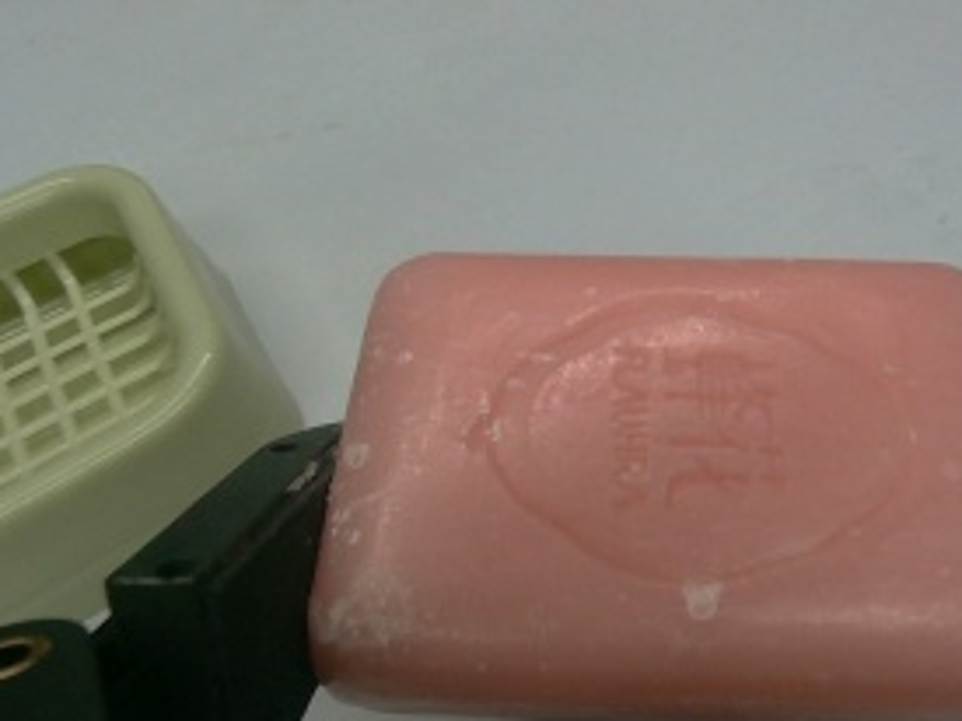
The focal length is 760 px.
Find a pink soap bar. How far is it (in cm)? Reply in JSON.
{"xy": [690, 512], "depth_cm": 7.2}
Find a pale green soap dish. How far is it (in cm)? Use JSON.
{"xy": [71, 393], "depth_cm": 15.3}
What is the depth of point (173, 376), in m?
0.133
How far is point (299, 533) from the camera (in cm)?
7.4
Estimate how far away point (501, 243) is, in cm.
18.7
